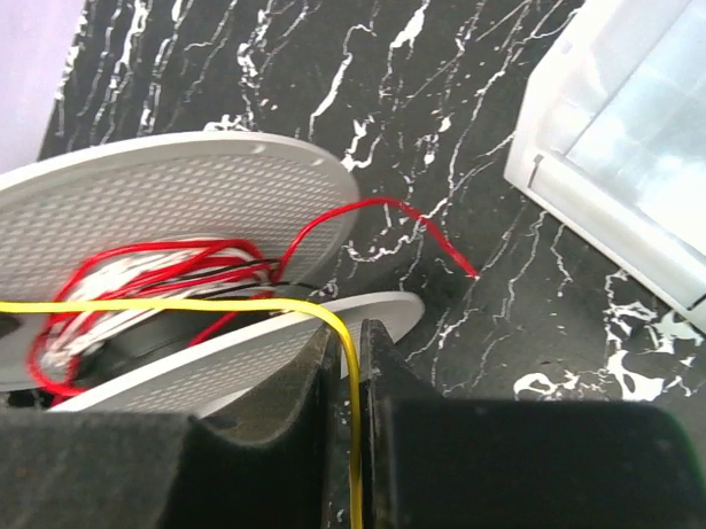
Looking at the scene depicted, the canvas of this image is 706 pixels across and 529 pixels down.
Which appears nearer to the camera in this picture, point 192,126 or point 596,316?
point 596,316

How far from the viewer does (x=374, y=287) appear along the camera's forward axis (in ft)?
1.083

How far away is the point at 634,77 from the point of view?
0.796ft

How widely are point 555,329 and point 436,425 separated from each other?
256 millimetres

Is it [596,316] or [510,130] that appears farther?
[510,130]

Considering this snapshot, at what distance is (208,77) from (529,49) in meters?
0.267

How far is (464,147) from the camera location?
296mm

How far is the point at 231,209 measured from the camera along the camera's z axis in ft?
0.609

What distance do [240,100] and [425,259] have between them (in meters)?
0.206

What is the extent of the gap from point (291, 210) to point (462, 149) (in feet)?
0.454

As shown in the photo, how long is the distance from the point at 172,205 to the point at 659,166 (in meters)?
0.224

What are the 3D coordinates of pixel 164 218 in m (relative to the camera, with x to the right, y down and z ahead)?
(-0.064, -0.016, 0.174)

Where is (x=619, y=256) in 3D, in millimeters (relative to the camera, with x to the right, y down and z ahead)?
(121, -4, 220)

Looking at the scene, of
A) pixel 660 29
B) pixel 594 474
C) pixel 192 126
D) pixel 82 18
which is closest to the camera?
pixel 594 474

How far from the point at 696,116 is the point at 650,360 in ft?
0.395

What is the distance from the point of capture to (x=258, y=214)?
0.640 feet

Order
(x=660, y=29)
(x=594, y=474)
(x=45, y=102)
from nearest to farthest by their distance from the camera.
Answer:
(x=594, y=474) → (x=660, y=29) → (x=45, y=102)

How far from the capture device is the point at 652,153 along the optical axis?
0.239m

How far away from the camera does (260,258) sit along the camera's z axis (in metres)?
0.204

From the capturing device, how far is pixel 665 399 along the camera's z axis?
0.774 ft

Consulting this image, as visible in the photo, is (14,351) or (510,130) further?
(510,130)

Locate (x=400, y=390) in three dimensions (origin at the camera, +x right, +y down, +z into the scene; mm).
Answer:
(8, 22, 87)

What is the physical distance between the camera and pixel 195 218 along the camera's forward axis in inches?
7.12
